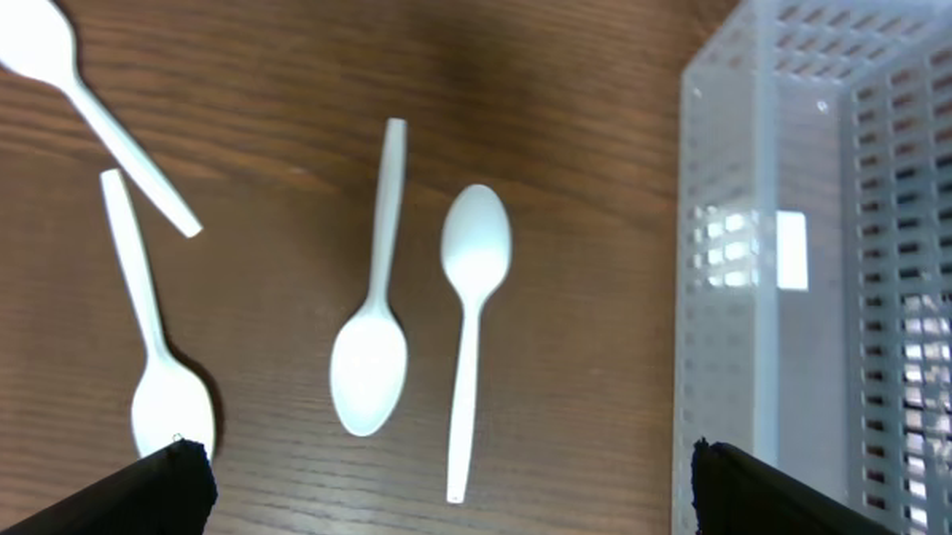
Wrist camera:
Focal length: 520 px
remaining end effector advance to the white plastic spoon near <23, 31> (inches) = 8.9
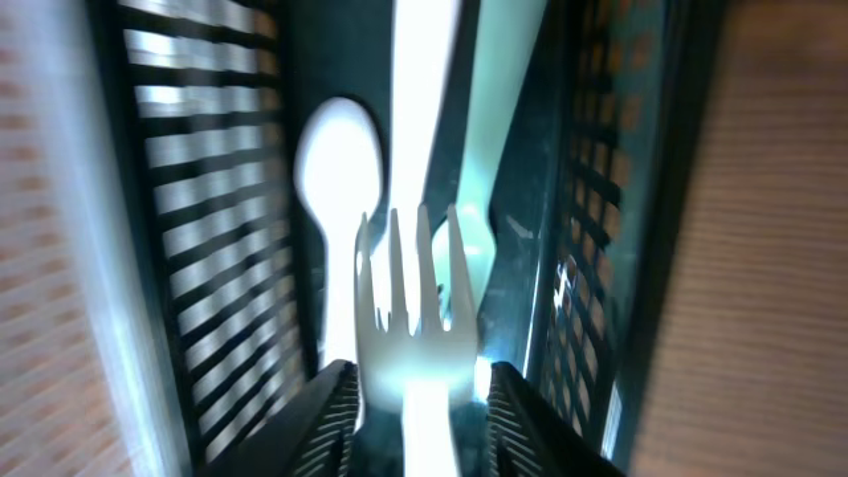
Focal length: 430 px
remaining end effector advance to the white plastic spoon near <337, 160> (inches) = 3.6
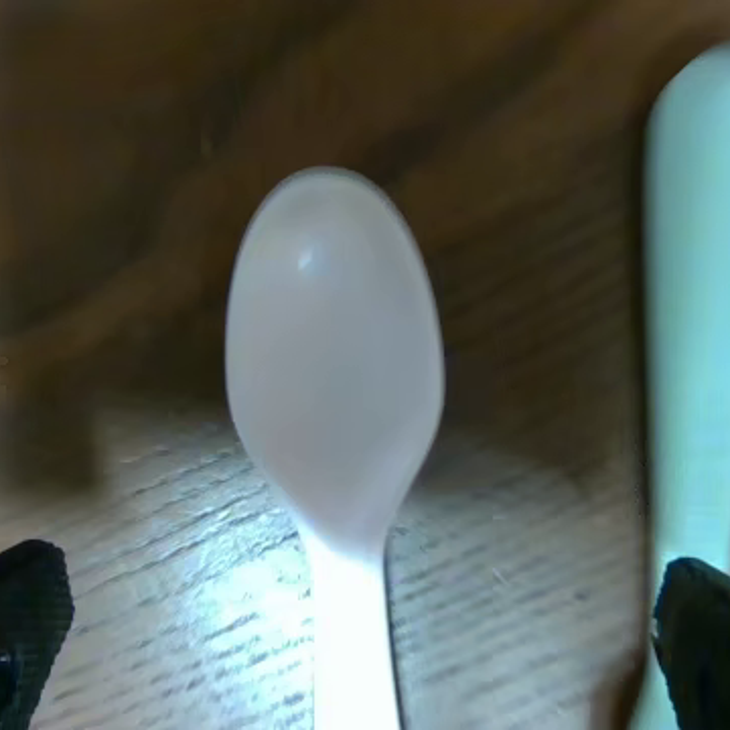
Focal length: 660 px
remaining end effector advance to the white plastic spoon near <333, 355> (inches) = 0.8
